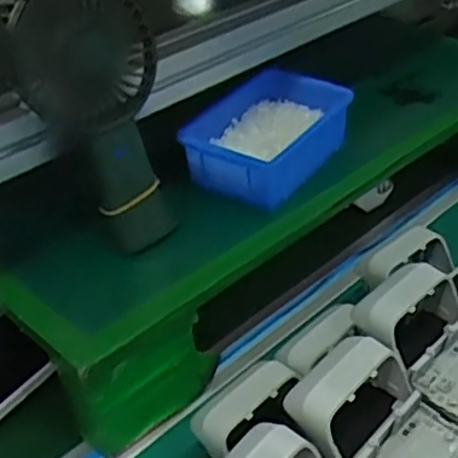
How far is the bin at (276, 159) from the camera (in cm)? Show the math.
Edges: (202, 187), (342, 86)
Real size: about 15.1 cm
Apparent size = sqrt((342 - 202)^2 + (187 - 86)^2) = 173 px
Focal length: about 720 px
Depth = focal length * real size / apparent size = 720 * 15.1 / 173 = 62.8 cm
